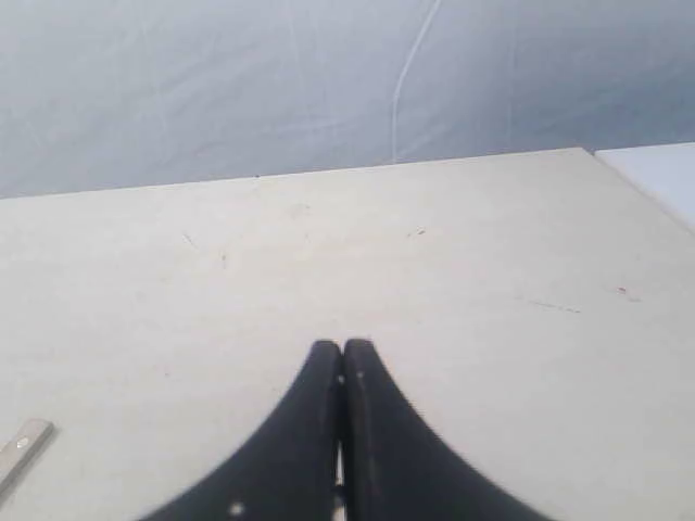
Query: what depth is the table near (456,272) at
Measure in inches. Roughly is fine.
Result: 19 inches
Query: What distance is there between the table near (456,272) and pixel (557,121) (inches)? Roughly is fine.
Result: 19 inches
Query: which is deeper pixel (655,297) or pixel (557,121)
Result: Pixel (557,121)
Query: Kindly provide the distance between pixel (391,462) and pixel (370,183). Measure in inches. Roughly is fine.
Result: 23 inches
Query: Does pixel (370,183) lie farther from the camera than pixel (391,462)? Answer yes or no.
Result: Yes
